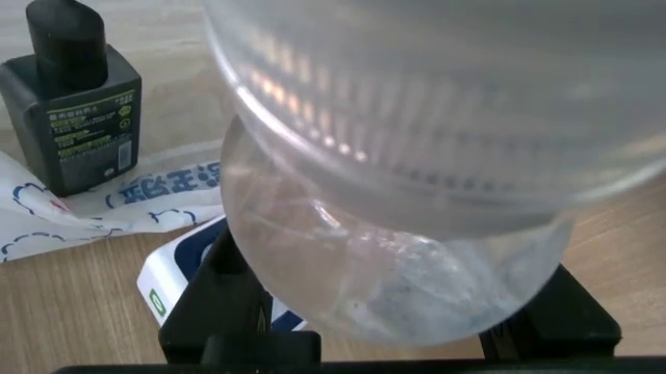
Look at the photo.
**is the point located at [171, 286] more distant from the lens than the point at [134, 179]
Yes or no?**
No

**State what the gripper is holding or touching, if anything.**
It appears to be holding a clear, rounded plastic container with a ridged lid.

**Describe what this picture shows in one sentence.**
A clear plastic container with a translucent ridged lid is close to the camera between black gripper fingers, above a wooden surface with a black bottle, a white plastic bag with blue print, and a white and dark blue item.

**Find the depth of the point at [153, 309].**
23 cm

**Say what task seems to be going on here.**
The gripper seems to be picking up or moving a clear plastic container over a wooden surface.

